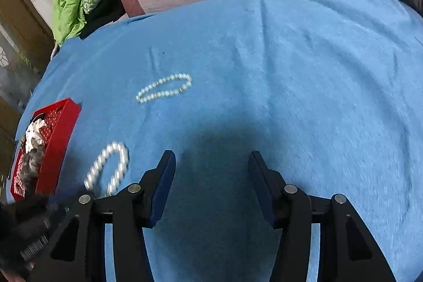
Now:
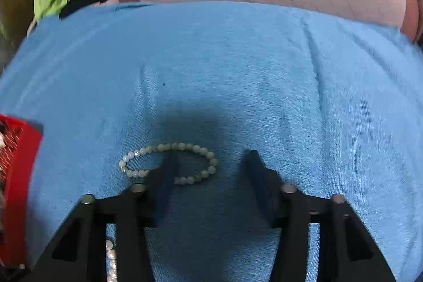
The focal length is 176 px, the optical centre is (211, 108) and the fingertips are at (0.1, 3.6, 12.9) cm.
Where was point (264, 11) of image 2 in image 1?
[234, 0]
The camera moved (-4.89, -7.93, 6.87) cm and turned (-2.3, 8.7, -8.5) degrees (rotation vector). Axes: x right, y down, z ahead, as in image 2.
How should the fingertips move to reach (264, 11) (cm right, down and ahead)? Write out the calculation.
Same point in image 1: (234, 0)
Lens distortion: significant, but it mostly cancels in the depth
With the camera's turn undone = (234, 0) rotated by (2.3, -8.7, 8.5) degrees = (224, -6)
Disparity in x = 224 − 264 = -40 px
Pixels from centre = 224 − 211 = 13 px
Depth = (focal length × move right − pixels from centre × move ahead) ÷ disparity = (176 × (-4.89) − 13 × 6.87) ÷ (-40) = (-860.64 − 89.31) ÷ (-40) = -949.95 ÷ (-40) = 23.7 cm
Right of the camera ≈ 8.4 cm
Down from the camera ≈ -15.2 cm
From the fingertips = (right, down, depth) − fingertips = (8.4, -15.2, 23.7) − (0.1, 3.6, 12.9) = (8.3, -18.8, 10.8) cm
Between the fingers? no
